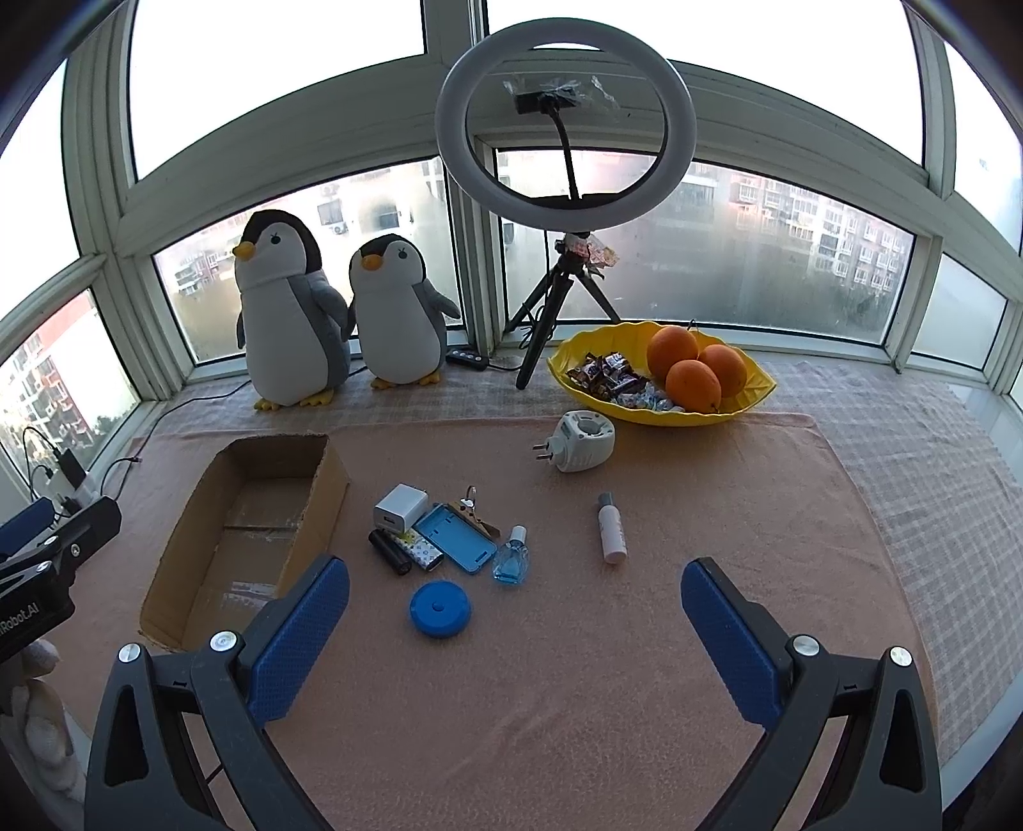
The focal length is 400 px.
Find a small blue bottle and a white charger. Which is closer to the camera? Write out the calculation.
Small blue bottle: pixel (513, 555), depth ≈ 33.1 cm
White charger: pixel (580, 442), depth ≈ 37.8 cm
Compare the depths: 33.1 < 37.8
Answer: small blue bottle
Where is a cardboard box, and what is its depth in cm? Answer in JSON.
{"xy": [261, 512], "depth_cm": 38.0}
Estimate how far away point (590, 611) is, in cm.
29.8
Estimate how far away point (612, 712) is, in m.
0.234
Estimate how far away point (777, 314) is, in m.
0.579
